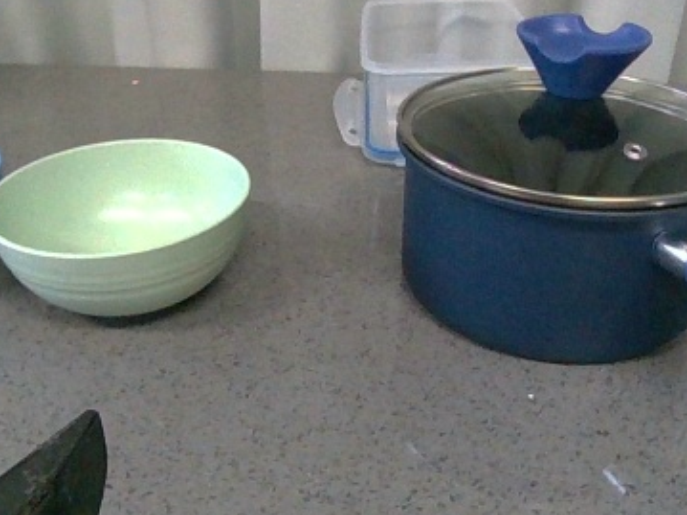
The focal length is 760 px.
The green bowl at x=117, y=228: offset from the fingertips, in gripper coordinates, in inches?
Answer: Left 5.5 inches / down 5.4 inches / forward 12.6 inches
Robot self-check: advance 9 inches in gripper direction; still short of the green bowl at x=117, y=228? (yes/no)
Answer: Yes
